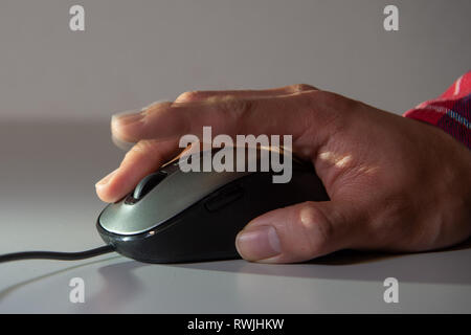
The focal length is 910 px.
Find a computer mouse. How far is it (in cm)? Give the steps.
Pixel: (199, 208)
Edges: (101, 233), (318, 179)
Apparent size = sqrt((318 - 101)**2 + (233 - 179)**2) = 224 px
True size ~ 9.8 cm
Depth = focal length * true size / apparent size = 910 * 9.8 / 224 = 39.8 cm
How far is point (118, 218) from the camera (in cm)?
40.2
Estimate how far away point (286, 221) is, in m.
0.381
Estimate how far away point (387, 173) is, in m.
0.401
